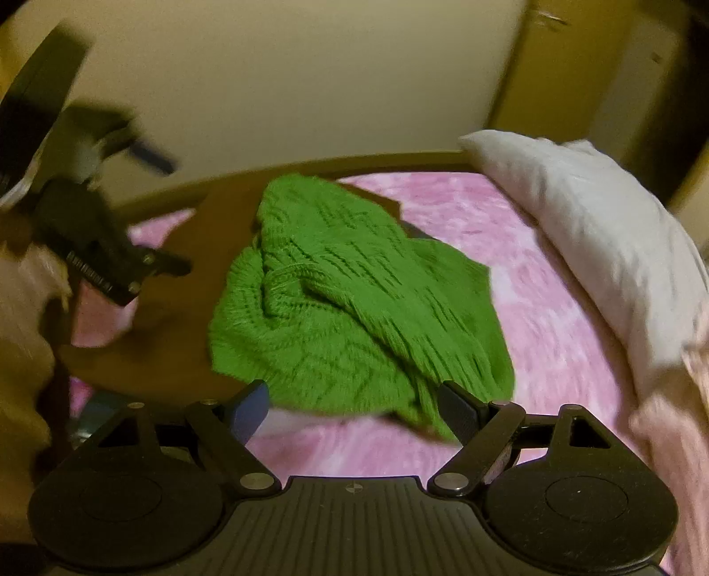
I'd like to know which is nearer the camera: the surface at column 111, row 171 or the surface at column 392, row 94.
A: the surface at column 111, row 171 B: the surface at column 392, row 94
A
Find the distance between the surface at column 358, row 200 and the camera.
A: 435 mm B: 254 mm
A
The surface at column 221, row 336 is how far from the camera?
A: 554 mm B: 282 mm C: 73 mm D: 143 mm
B
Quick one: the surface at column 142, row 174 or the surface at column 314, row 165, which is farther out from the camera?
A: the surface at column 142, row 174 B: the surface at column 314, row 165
B
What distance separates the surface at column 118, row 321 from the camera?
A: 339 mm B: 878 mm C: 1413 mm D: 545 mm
A
